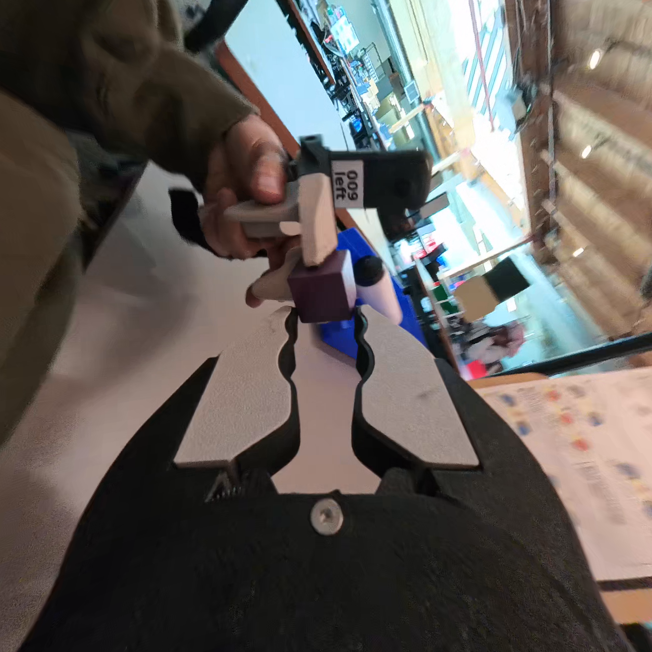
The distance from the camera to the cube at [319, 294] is 12.3 cm.
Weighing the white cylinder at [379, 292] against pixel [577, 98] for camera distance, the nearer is the white cylinder at [379, 292].
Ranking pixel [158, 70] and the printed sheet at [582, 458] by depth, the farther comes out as the printed sheet at [582, 458].
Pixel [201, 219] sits 20.2 cm from the camera.
